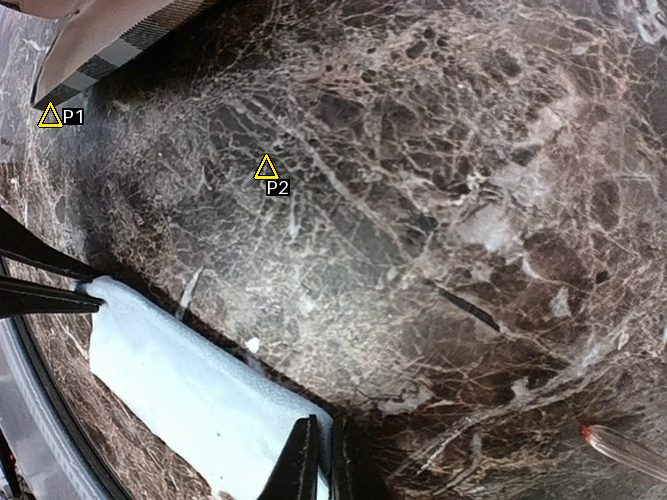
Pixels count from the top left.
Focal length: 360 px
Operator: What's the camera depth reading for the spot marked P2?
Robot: 10.0 cm
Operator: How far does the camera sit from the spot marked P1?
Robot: 17.4 cm
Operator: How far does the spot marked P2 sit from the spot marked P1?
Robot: 19.0 cm
